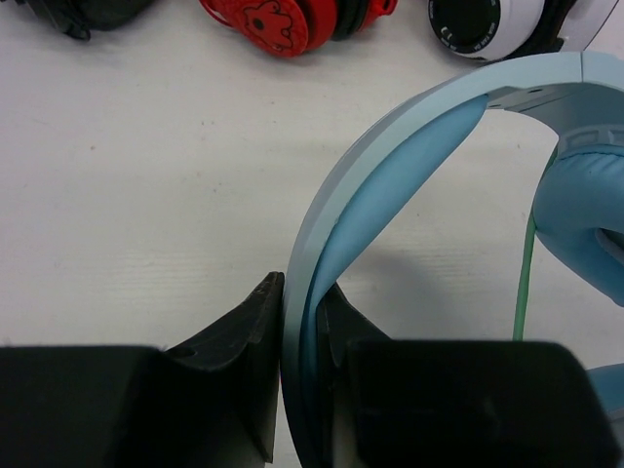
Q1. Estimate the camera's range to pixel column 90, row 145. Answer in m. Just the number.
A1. 0.293

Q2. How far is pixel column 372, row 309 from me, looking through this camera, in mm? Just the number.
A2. 286

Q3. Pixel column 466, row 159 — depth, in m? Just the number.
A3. 0.324

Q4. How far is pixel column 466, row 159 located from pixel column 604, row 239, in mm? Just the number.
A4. 196

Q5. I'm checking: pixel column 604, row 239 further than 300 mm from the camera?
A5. No.

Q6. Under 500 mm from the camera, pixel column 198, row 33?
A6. Yes.

